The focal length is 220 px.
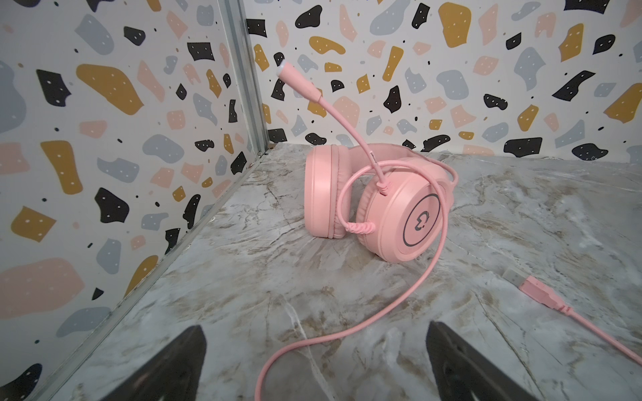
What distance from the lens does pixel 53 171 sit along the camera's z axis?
0.716ft

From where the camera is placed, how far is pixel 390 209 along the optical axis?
19.1cm

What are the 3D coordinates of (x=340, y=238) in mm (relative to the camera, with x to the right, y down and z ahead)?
(29, 31, 274)

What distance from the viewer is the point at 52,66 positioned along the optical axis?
21.3 cm

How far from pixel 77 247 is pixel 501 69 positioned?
62.2cm

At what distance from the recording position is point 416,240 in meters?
0.22

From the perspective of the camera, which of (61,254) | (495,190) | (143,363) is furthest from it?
(495,190)

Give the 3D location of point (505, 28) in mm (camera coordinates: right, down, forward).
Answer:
(283, -256, 339)

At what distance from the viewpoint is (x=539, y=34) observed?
33.4cm

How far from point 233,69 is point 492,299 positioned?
1.704ft

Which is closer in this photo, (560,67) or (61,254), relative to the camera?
(61,254)

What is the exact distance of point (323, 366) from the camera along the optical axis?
0.585 feet

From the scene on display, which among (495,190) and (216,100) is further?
(216,100)

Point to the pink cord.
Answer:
(382, 312)

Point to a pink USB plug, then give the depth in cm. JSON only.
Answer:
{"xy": [535, 293], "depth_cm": 20.4}

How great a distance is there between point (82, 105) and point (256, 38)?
308mm

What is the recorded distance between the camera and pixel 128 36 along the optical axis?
269 millimetres

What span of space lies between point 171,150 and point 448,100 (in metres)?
0.47

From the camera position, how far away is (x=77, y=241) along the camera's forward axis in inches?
9.45
